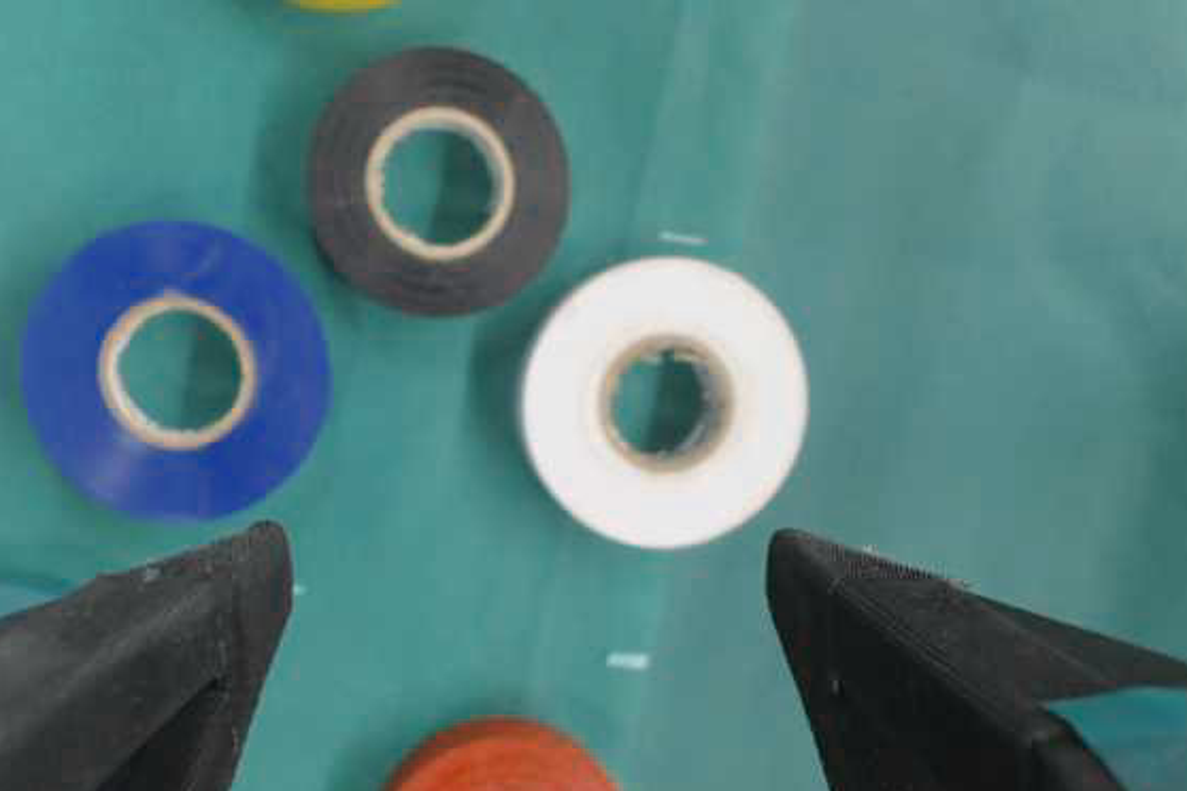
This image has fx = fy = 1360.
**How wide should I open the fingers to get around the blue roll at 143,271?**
7.6 cm

